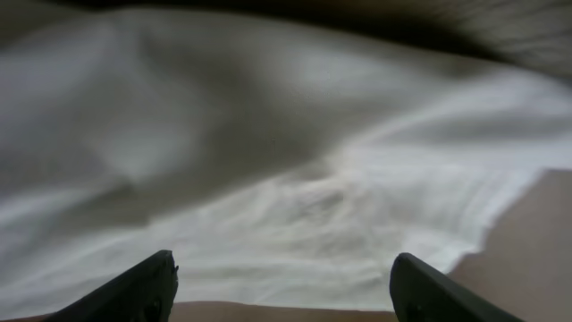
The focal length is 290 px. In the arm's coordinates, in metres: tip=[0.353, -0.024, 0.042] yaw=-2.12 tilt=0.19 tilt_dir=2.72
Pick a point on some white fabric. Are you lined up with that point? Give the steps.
White fabric: at (289, 150)
Going straight down, the gripper lands at: (281, 174)
Gap right in the image ≈ 0.003 m
Gap up in the image ≈ 0.012 m
Image right, in the arm's axes = (cos(yaw), sin(yaw)) = (cos(-2.12), sin(-2.12)) = (-0.522, -0.853)
Image up, in the arm's axes = (-sin(yaw), cos(yaw)) = (0.853, -0.522)
Move = gap right · image right + gap up · image up = 0.003 · (-0.522, -0.853) + 0.012 · (0.853, -0.522) = (0.009, -0.009) m
New position = tip + move = (0.353, -0.024) + (0.009, -0.009) = (0.362, -0.033) m
Length of the move = √(0.009² + (-0.009)²) = 0.013 m
Lined up (within 0.02 m)? 0.013 < 0.02, so yes
